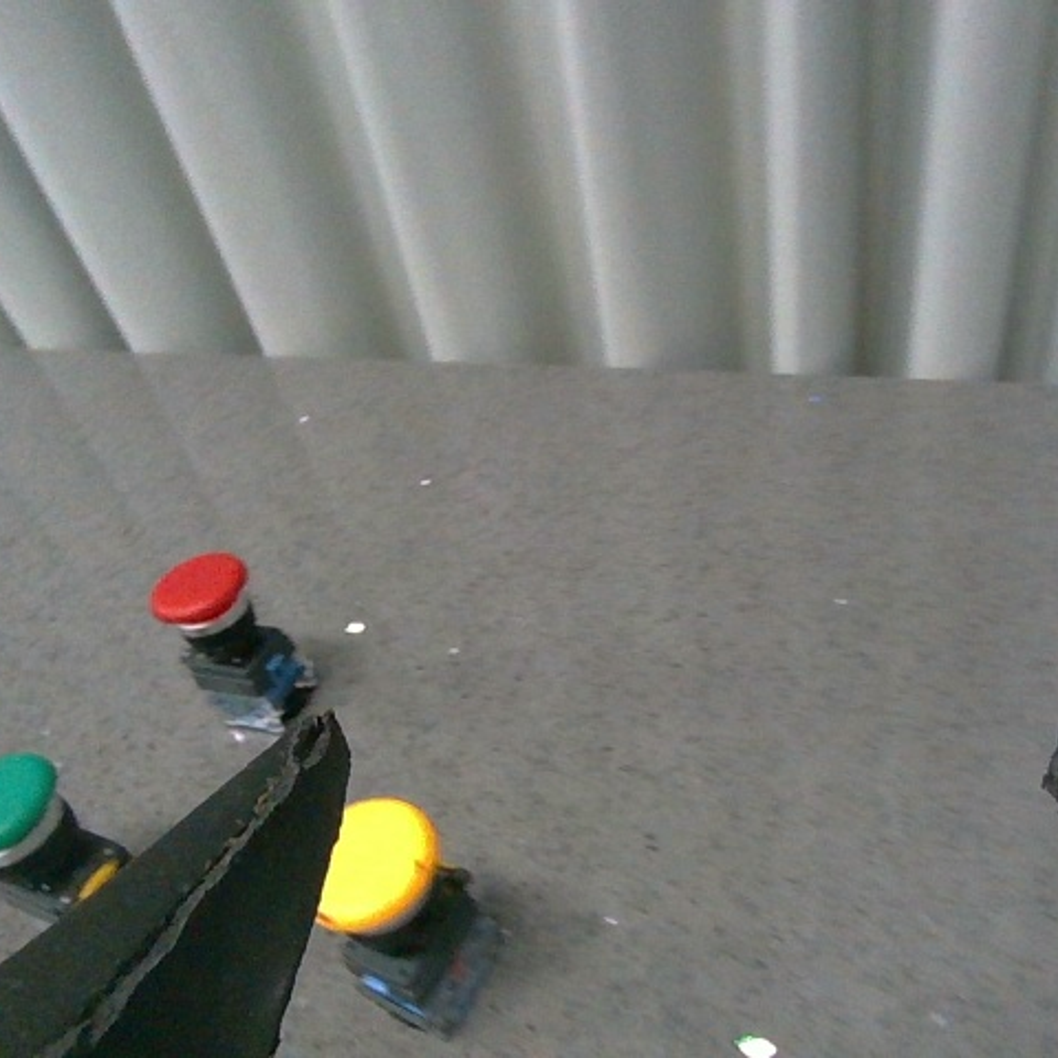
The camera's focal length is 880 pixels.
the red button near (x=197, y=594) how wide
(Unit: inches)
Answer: 1.5
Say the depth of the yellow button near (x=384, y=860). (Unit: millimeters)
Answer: 239
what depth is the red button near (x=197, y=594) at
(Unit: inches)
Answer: 13.6
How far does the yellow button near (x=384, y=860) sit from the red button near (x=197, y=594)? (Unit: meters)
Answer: 0.160
